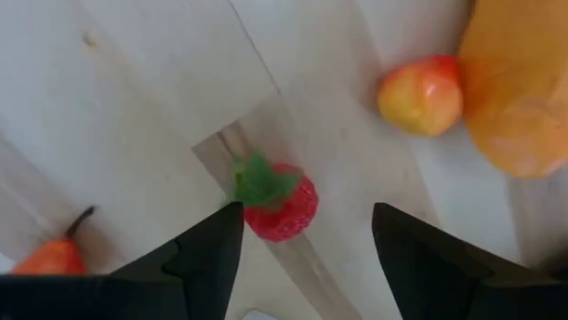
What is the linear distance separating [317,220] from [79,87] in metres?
0.114

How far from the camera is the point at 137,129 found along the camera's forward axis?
0.116m

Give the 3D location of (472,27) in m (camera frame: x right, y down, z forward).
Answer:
(0.075, -0.053, 0.121)

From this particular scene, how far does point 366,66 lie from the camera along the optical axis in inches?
4.99

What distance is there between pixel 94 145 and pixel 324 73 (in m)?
0.095

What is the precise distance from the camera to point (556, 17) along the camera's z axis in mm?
97

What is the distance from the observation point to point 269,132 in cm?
12.8

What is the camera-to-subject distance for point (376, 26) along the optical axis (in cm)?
12.2

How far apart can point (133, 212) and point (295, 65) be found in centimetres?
9.1

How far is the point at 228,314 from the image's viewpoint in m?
0.158

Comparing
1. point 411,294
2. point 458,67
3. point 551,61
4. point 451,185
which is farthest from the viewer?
point 451,185

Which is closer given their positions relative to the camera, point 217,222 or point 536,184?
point 217,222

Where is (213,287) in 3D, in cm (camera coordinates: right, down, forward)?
(-1.7, 3.1, 7.3)

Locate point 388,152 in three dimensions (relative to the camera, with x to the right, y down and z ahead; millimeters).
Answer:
(49, -4, 144)

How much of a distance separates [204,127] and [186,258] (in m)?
0.067

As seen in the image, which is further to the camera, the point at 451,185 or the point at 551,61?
the point at 451,185

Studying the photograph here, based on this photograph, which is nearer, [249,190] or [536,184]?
[249,190]

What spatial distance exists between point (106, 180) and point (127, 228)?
0.023 metres

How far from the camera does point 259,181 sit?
11.7 centimetres

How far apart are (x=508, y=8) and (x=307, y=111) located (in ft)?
0.262

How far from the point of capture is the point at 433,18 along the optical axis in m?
0.125

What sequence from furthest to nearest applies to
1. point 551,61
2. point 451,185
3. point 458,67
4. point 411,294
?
point 451,185 > point 458,67 > point 551,61 > point 411,294

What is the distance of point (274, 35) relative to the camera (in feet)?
0.376
